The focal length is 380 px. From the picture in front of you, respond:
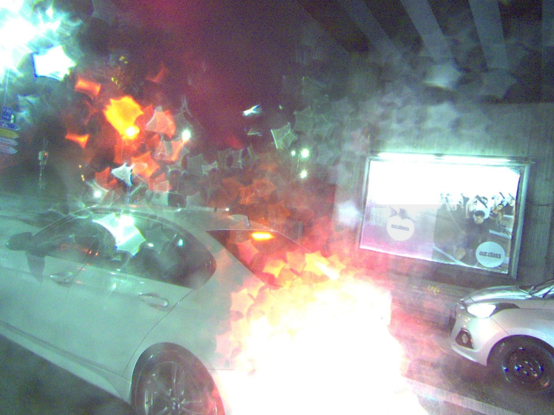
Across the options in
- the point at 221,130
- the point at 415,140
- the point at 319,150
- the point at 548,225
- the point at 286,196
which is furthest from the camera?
the point at 319,150

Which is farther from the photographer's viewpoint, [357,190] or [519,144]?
[357,190]

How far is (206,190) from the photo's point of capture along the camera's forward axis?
7244cm

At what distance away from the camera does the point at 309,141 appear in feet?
121

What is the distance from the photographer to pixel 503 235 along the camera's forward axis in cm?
953

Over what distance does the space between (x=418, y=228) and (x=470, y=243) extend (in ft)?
4.09

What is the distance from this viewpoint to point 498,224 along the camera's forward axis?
960 cm

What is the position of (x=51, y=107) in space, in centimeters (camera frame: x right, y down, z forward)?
(-3352, -1432, 5387)

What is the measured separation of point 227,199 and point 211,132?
5036cm

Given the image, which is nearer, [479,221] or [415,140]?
[479,221]

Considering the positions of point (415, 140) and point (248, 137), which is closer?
point (415, 140)

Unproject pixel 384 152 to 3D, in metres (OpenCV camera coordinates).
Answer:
(2.87, -1.41, 10.29)

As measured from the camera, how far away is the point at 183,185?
7129cm

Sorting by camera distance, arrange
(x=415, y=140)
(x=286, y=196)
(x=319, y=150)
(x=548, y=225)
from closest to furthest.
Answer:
(x=548, y=225), (x=415, y=140), (x=286, y=196), (x=319, y=150)

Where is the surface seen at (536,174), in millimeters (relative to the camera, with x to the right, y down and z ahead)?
(6190, -750, 9411)

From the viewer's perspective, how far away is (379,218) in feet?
35.4

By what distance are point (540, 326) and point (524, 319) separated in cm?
14

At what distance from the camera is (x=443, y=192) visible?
400 inches

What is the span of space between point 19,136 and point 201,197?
47.5 m

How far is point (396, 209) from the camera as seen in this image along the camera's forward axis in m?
10.6

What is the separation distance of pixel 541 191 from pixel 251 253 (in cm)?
911

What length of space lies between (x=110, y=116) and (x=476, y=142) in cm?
6313

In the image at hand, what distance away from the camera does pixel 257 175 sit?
66.7 meters
